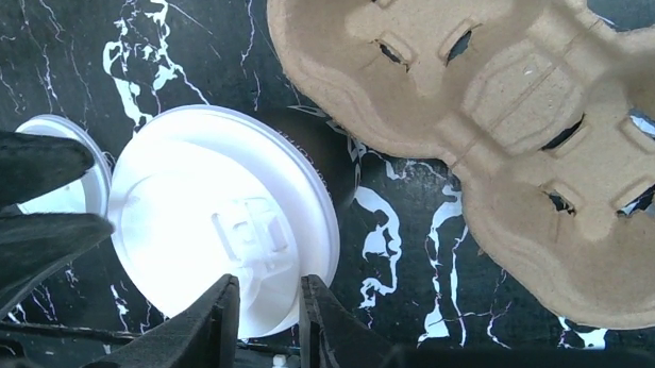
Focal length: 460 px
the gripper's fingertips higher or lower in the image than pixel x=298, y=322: higher
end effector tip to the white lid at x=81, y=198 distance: 216 mm
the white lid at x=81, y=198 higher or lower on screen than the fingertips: higher
